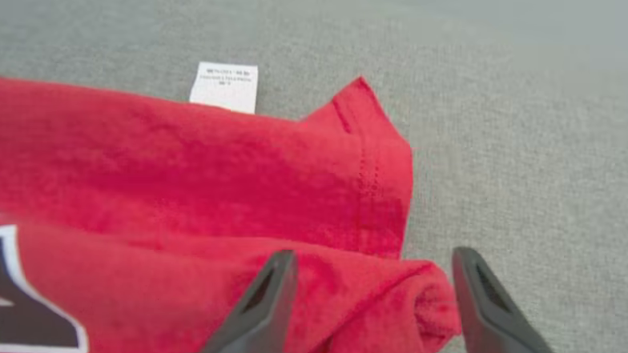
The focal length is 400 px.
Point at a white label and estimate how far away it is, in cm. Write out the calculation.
Position in the image: (223, 86)
Opposite edges: (195, 80), (256, 90)
Size in the image = sqrt((256 - 195)**2 + (90 - 80)**2) = 62 px
Physical size ~ 2.7 cm
Depth = focal length * physical size / size in the image = 400 * 2.7 / 62 = 17.4 cm
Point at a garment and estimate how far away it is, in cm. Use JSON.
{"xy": [86, 166], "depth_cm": 13.0}
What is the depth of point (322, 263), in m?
0.117
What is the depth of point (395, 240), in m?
0.141
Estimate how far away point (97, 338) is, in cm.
10.7
